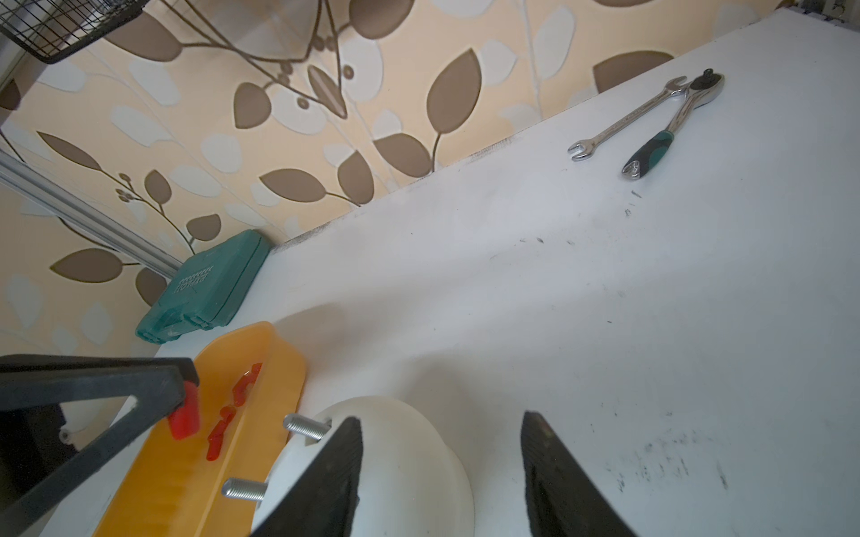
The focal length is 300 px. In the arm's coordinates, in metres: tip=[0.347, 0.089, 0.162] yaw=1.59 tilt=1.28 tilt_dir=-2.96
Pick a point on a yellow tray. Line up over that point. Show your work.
Yellow tray: pixel (168, 500)
Where the gripper would land: (552, 507)
Gap right in the picture ≈ -0.413 m
Gap up in the picture ≈ 0.024 m
Picture right, in the arm's axes = (cos(yaw), sin(yaw)) = (cos(1.59), sin(1.59)) = (-0.019, 1.000)
Picture up, in the arm's axes = (-sin(yaw), cos(yaw)) = (-1.000, -0.019)
Move = gap right × picture right + gap up × picture up = -0.413 × (-0.019, 1.000) + 0.024 × (-1.000, -0.019) = (-0.016, -0.413) m
Target = tip + move = (0.347, 0.089) + (-0.016, -0.413) = (0.331, -0.324) m
Distance to move = √((-0.016)² + (-0.413)²) = 0.413 m
Lined up to begin with (within 0.02 m)? 0.413 ≥ 0.02, so no
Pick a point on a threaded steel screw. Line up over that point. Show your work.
Threaded steel screw: pixel (303, 426)
Where the gripper would land: (552, 507)
Gap right in the picture ≈ -0.101 m
Gap up in the picture ≈ 0.024 m
Picture right, in the arm's axes = (cos(yaw), sin(yaw)) = (cos(1.59), sin(1.59)) = (-0.019, 1.000)
Picture up, in the arm's axes = (-sin(yaw), cos(yaw)) = (-1.000, -0.019)
Move = gap right × picture right + gap up × picture up = -0.101 × (-0.019, 1.000) + 0.024 × (-1.000, -0.019) = (-0.022, -0.101) m
Target = tip + move = (0.347, 0.089) + (-0.022, -0.101) = (0.325, -0.012) m
Distance to move = √((-0.022)² + (-0.101)²) = 0.103 m
Lined up to begin with (within 0.02 m)? 0.103 ≥ 0.02, so no
